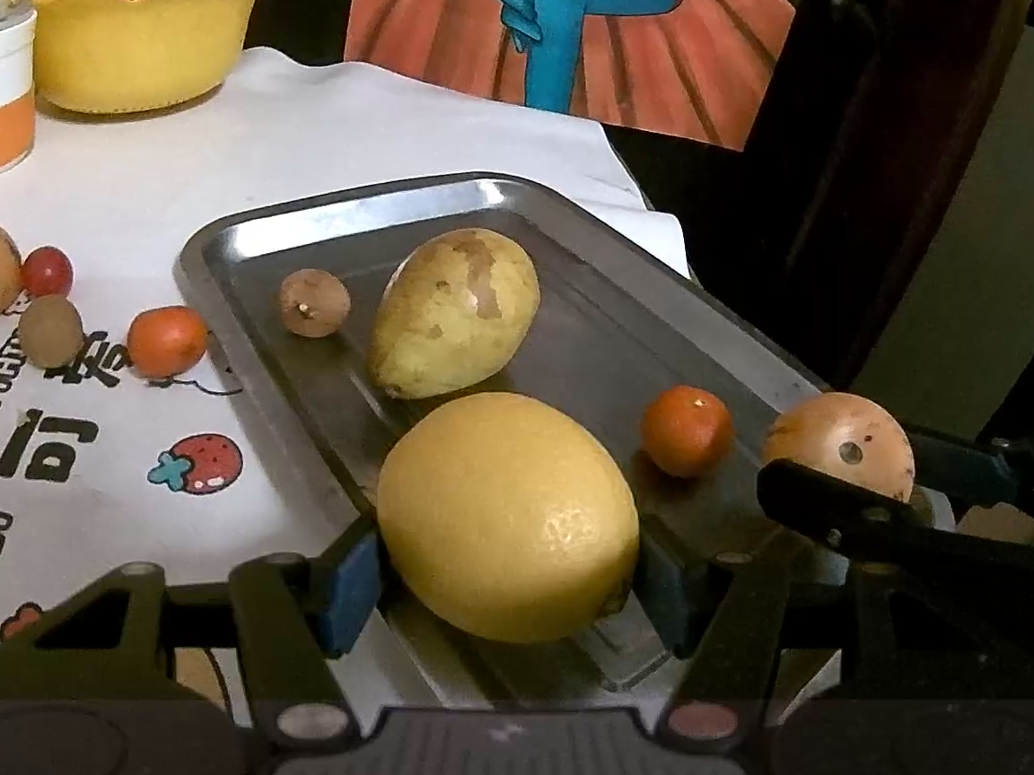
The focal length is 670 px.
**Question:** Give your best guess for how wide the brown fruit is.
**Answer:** 1.1in

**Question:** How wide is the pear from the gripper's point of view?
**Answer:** 2.0in

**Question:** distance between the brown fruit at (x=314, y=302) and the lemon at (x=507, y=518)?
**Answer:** 5.6in

